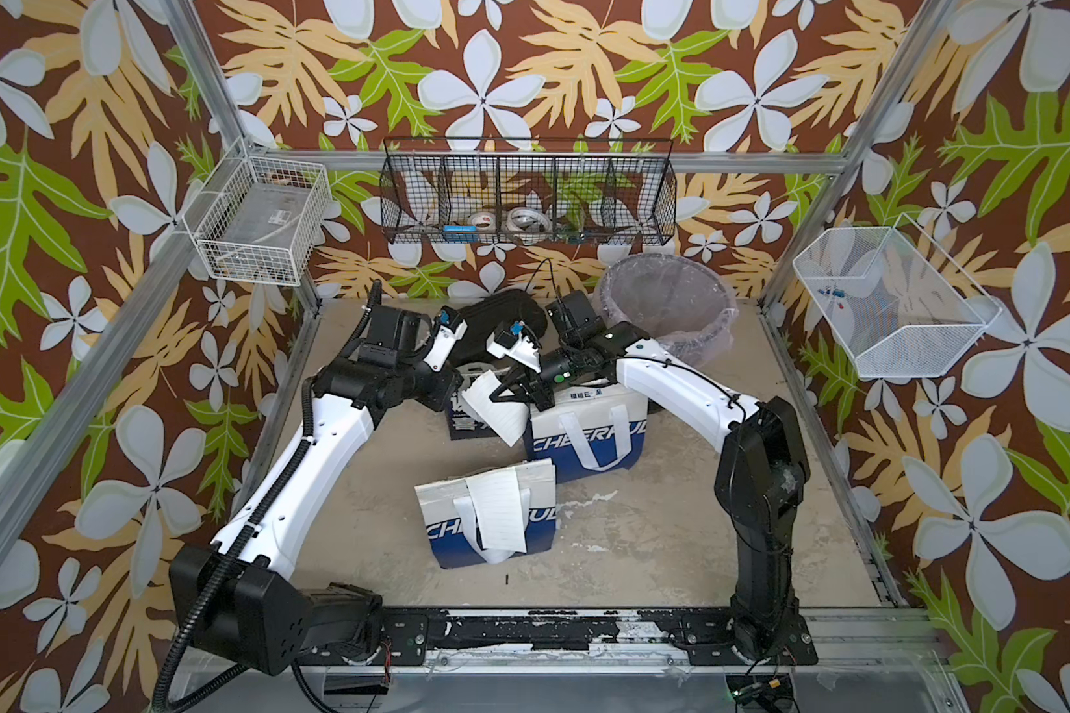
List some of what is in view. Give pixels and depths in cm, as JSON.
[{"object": "black base rail", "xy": [592, 635], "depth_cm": 76.5}, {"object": "front white receipt", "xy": [496, 497], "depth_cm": 67.8}, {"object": "tape roll in basket", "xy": [529, 223], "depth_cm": 99.4}, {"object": "blue item in black basket", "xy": [453, 232], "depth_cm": 91.5}, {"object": "black wire basket", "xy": [478, 191], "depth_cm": 99.5}]
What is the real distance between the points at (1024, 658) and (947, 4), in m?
0.946
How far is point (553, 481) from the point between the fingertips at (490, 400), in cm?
18.6
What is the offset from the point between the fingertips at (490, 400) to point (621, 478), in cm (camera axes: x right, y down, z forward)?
24.7, 16.4, 11.8
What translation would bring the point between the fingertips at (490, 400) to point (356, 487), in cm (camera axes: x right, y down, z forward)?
-26.5, 18.1, 11.5
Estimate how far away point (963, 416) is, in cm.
70.6
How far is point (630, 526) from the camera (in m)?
0.877
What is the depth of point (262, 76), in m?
0.841
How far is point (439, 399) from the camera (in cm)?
70.1
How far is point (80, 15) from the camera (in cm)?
61.0
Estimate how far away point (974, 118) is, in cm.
70.7
